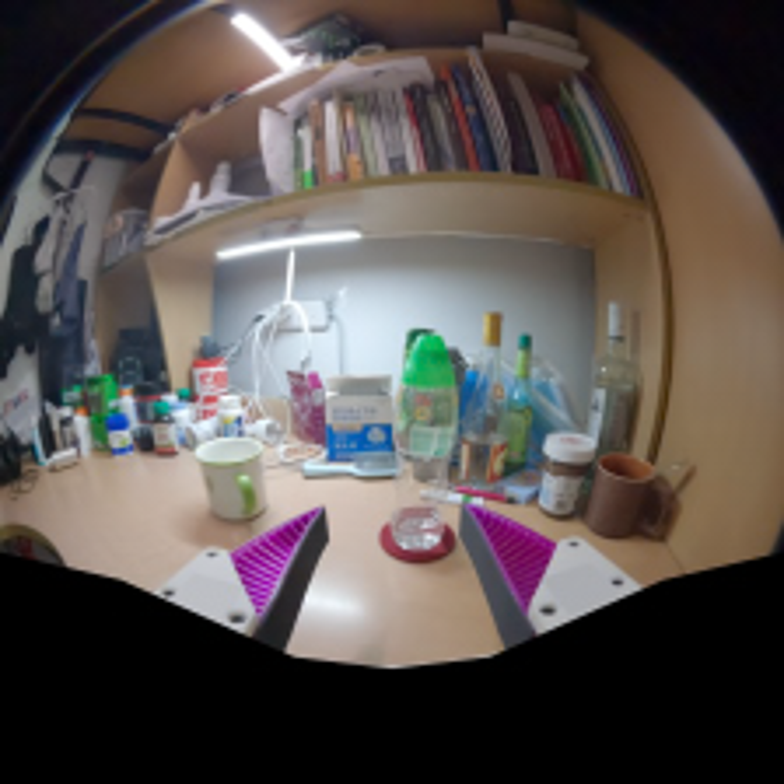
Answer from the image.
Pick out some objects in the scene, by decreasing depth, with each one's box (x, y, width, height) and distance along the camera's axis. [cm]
1. blue and white box: [326, 374, 70, 88]; 54.5 cm
2. green glass bottle: [504, 332, 28, 144]; 47.8 cm
3. clear glass bottle: [588, 301, 52, 154]; 37.8 cm
4. book: [343, 98, 21, 84]; 36.3 cm
5. white mug: [196, 438, 70, 80]; 32.0 cm
6. red round coaster: [378, 525, 77, 39]; 30.2 cm
7. brown mug: [584, 452, 92, 87]; 26.9 cm

